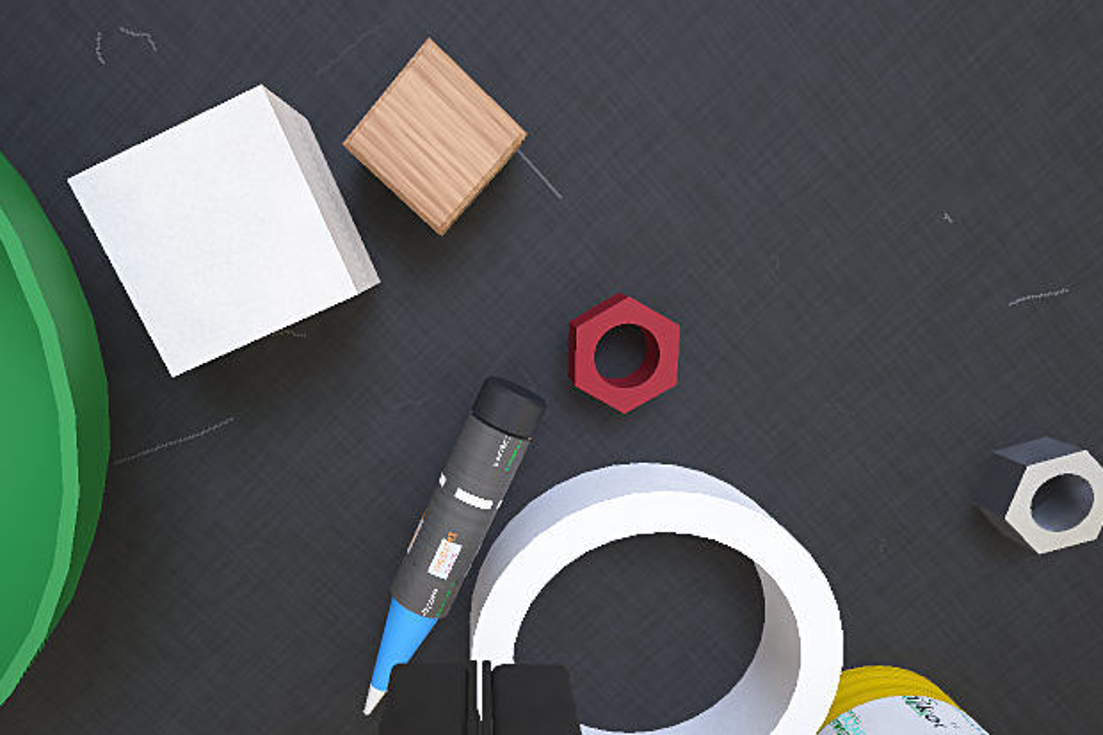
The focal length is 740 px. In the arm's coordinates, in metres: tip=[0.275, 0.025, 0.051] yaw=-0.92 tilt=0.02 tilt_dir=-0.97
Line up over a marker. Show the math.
Marker: at (456, 520)
Where the gripper would land: (473, 523)
Error right in the picture ≈ -0.004 m
Error up in the picture ≈ 0.001 m
Picture right, in the arm's axes = (cos(yaw), sin(yaw)) = (cos(-0.92), sin(-0.92)) = (0.606, -0.796)
Picture up, in the arm's axes = (-sin(yaw), cos(yaw)) = (0.796, 0.606)
Move = error right × picture right + error up × picture up = -0.004 × (0.606, -0.796) + 0.001 × (0.796, 0.606) = (-0.002, 0.004) m
Goal = tip + move = (0.275, 0.025) + (-0.002, 0.004) = (0.273, 0.029) m
Distance to move = √((-0.002)² + 0.004²) = 0.004 m
Already lined up (within 0.02 m)? 0.004 < 0.02, so yes
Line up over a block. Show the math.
Block: at (226, 228)
Where the gripper would land: (473, 523)
Error right in the picture ≈ -0.051 m
Error up in the picture ≈ 0.074 m
Picture right, in the arm's axes = (cos(yaw), sin(yaw)) = (cos(-0.92), sin(-0.92)) = (0.606, -0.796)
Picture up, in the arm's axes = (-sin(yaw), cos(yaw)) = (0.796, 0.606)
Move = error right × picture right + error up × picture up = -0.051 × (0.606, -0.796) + 0.074 × (0.796, 0.606) = (0.028, 0.085) m
Goal = tip + move = (0.275, 0.025) + (0.028, 0.085) = (0.303, 0.110) m
Distance to move = √(0.028² + 0.085²) = 0.089 m
Already lined up (within 0.02 m)? 0.089 ≥ 0.02, so no
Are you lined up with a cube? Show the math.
Cube: at (434, 137)
Where the gripper would land: (473, 523)
Error right in the picture ≈ -0.008 m
Error up in the picture ≈ 0.093 m
Picture right, in the arm's axes = (cos(yaw), sin(yaw)) = (cos(-0.92), sin(-0.92)) = (0.606, -0.796)
Picture up, in the arm's axes = (-sin(yaw), cos(yaw)) = (0.796, 0.606)
Move = error right × picture right + error up × picture up = -0.008 × (0.606, -0.796) + 0.093 × (0.796, 0.606) = (0.069, 0.063) m
Goal = tip + move = (0.275, 0.025) + (0.069, 0.063) = (0.344, 0.088) m
Distance to move = √(0.069² + 0.063²) = 0.093 m
Lined up (within 0.02 m)? 0.093 ≥ 0.02, so no
